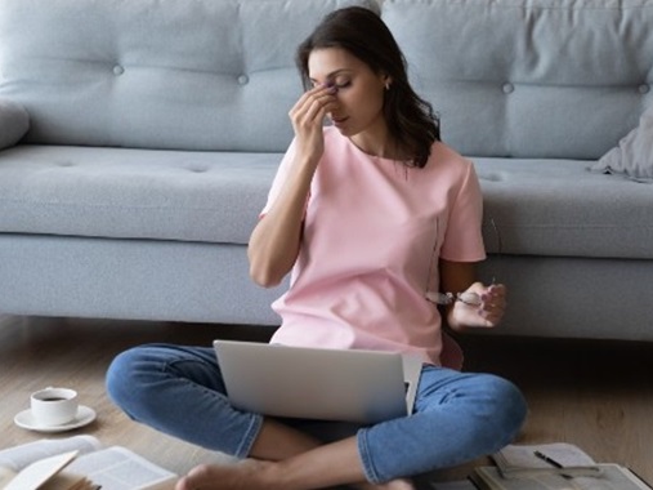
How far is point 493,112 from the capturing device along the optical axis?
3.02 metres

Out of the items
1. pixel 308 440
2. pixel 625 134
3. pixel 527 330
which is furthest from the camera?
pixel 625 134

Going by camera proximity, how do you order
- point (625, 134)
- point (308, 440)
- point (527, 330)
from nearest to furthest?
point (308, 440) < point (527, 330) < point (625, 134)

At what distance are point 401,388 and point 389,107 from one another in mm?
533

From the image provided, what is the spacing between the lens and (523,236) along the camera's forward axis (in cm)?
244

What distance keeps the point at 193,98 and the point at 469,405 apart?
1.46 metres

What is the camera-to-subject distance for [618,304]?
248 centimetres

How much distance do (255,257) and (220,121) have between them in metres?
1.02

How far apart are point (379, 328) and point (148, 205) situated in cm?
64

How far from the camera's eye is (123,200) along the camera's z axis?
2.52m

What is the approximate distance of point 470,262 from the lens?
224 centimetres

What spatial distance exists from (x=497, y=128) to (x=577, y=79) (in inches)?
8.8

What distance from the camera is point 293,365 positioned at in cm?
192

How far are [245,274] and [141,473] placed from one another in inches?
23.8

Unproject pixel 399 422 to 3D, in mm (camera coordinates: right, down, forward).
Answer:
(112, 270, 1918)

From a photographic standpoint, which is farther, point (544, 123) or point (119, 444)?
point (544, 123)

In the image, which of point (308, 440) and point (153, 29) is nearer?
point (308, 440)

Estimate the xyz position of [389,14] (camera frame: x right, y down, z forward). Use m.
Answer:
(0.16, -0.56, 3.09)

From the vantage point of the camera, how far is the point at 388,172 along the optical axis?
7.19 feet

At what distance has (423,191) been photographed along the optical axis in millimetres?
2192

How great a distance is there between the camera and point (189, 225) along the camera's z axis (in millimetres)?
2505

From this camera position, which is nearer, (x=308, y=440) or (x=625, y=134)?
(x=308, y=440)

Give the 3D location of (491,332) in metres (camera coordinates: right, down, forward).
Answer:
(0.34, 0.18, 2.55)
